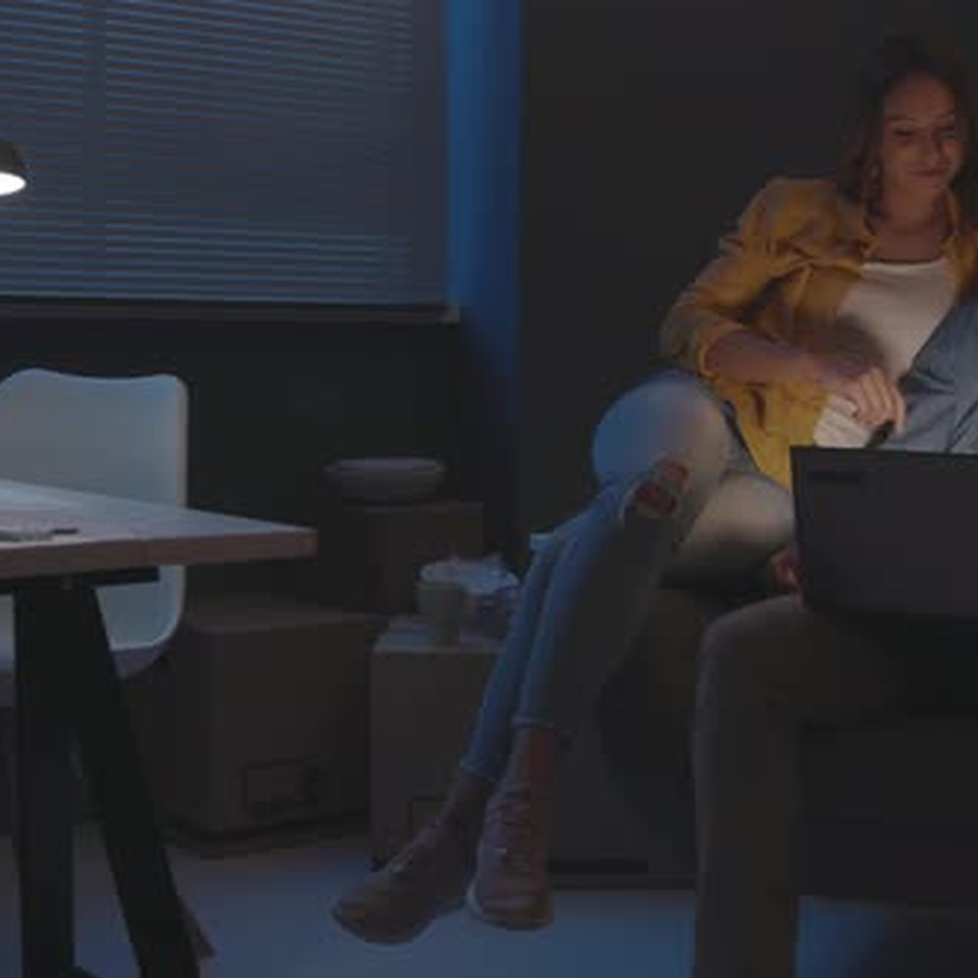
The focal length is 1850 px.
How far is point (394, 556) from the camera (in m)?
3.516
